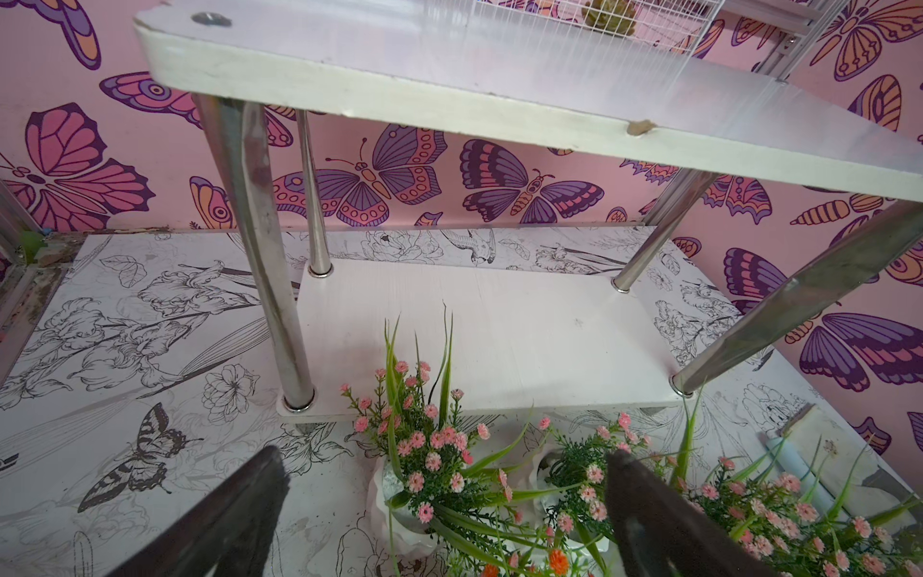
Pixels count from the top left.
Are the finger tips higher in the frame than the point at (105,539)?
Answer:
yes
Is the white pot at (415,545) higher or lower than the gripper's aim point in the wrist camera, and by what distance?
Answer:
down by 197 millimeters
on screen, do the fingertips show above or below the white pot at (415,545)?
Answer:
above
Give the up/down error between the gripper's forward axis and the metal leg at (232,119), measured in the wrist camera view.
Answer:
up by 84 millimeters
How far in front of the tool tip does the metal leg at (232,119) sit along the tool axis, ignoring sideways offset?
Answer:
roughly 76 millimeters
